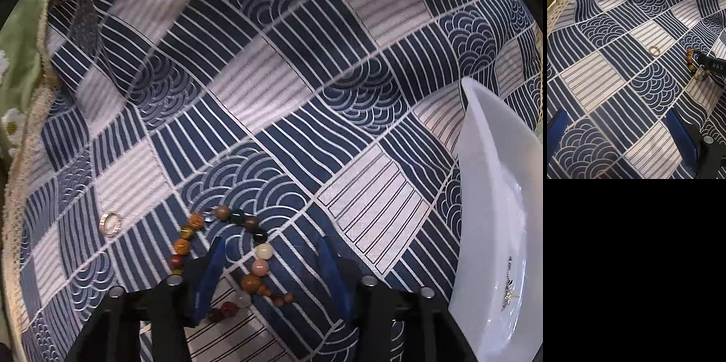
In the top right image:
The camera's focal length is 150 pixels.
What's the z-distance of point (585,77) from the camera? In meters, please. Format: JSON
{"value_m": 0.205}
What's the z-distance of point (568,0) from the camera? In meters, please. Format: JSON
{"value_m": 0.190}
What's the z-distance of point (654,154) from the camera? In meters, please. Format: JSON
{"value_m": 0.193}
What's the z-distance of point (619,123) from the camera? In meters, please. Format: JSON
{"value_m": 0.195}
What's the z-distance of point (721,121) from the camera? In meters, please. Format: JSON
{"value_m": 0.248}
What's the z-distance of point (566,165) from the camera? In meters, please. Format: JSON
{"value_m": 0.153}
